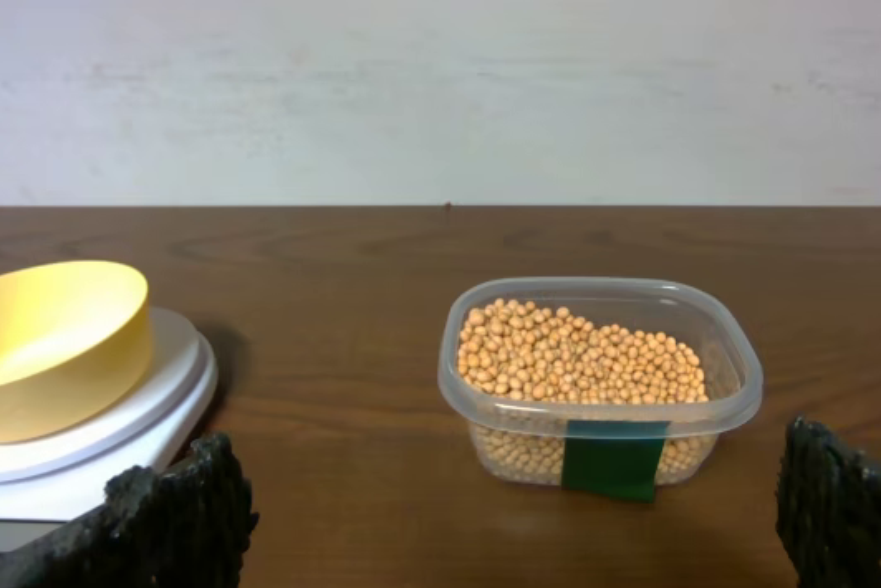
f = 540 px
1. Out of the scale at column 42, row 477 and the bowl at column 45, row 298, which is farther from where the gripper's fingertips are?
bowl
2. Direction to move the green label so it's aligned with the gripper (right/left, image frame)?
left
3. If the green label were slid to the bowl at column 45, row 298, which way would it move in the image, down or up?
up
